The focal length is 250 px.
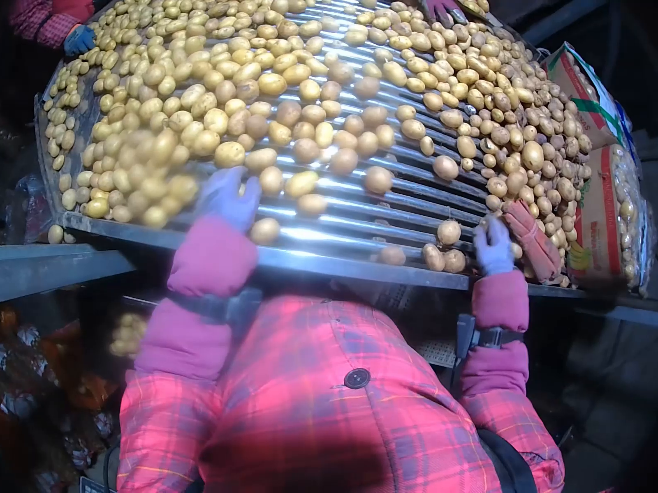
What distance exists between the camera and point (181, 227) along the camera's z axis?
35.3 cm

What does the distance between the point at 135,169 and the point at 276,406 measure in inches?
16.03

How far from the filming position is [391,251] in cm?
40.1

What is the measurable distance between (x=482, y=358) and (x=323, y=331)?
0.252m

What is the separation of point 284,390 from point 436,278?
30.6 cm

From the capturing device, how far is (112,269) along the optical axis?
336 millimetres

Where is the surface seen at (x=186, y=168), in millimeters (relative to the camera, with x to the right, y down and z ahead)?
(-238, -133, 363)

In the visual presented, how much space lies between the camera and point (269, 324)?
35.0 cm

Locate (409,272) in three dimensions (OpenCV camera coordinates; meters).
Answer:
(0.126, 0.040, 0.383)

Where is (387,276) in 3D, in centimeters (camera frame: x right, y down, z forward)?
(9.0, 4.5, 37.8)

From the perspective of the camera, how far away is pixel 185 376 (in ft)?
0.685

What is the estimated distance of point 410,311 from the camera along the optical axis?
3.390 ft

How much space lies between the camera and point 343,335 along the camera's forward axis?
22.3cm

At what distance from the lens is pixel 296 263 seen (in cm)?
36.0

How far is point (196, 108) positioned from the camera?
34.6 centimetres
